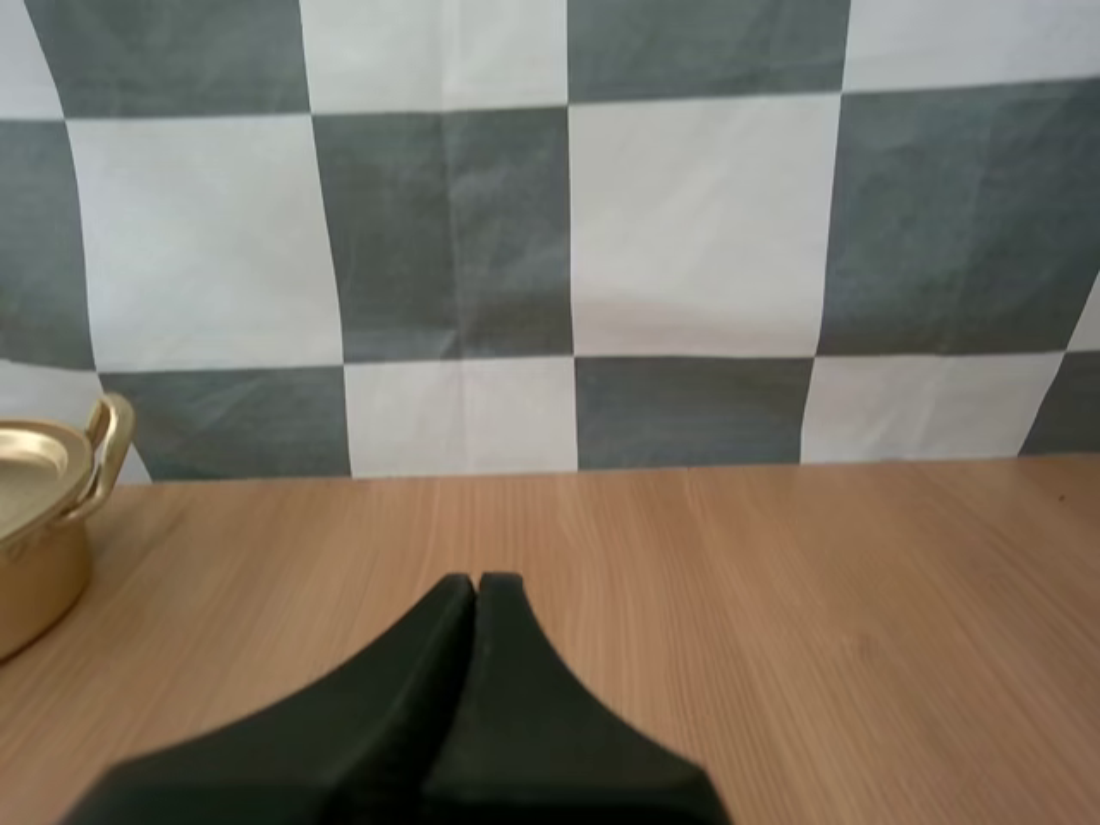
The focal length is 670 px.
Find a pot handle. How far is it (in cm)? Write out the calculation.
Pixel: (112, 413)
Endpoints: (84, 518), (120, 396)
Size in pixels = sqrt((120 - 84)^2 + (518 - 396)^2) = 127 px
True size ≈ 7.0 cm
Depth = focal length * true size / size in pixels = 670 * 7.0 / 127 = 36.9 cm
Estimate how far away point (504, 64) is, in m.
0.394
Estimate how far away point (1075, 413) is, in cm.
45.2
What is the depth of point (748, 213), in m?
0.409
